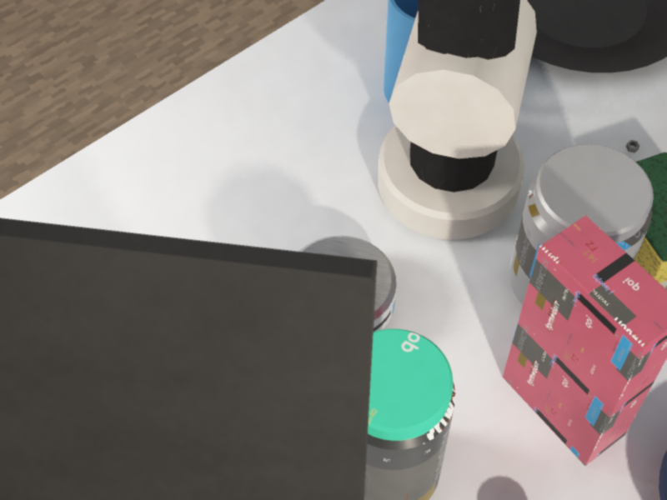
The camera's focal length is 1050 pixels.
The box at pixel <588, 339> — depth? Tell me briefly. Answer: Maybe 25.5 inches.
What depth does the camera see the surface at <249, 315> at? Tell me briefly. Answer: Close to 13.0 inches.
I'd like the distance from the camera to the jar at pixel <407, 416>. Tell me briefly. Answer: 24.1 inches from the camera.
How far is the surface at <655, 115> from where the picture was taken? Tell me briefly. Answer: 36.5 inches from the camera.
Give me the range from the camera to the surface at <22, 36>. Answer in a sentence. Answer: Its depth is about 79.3 inches.
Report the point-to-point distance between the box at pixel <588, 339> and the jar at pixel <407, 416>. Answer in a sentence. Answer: It comes to 5.0 inches.
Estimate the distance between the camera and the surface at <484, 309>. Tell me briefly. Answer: Roughly 32.2 inches from the viewpoint.
